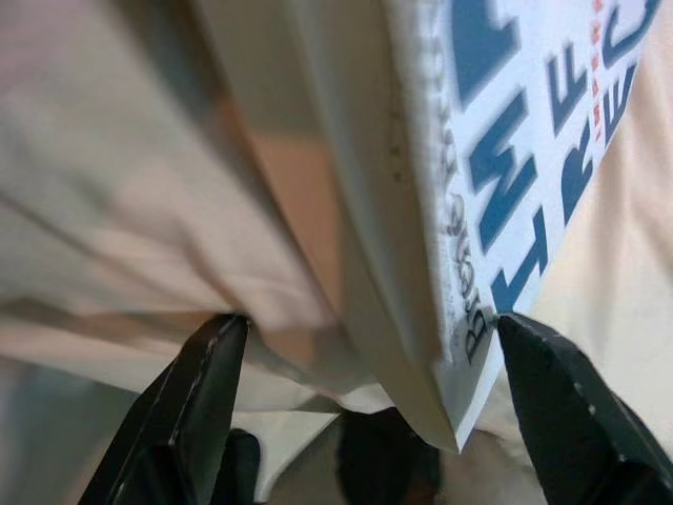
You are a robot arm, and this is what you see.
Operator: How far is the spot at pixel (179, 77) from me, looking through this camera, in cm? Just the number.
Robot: 6.6
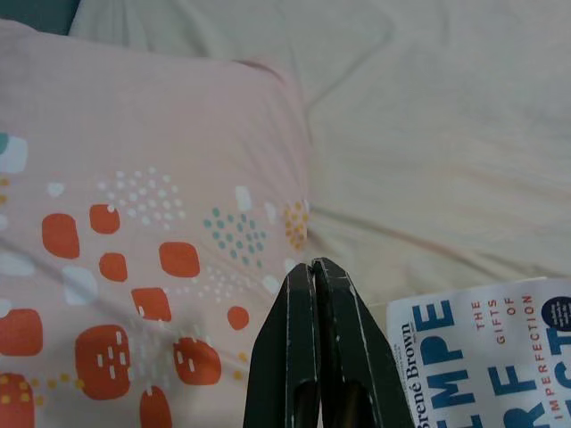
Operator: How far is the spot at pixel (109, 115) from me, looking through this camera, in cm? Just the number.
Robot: 34.1
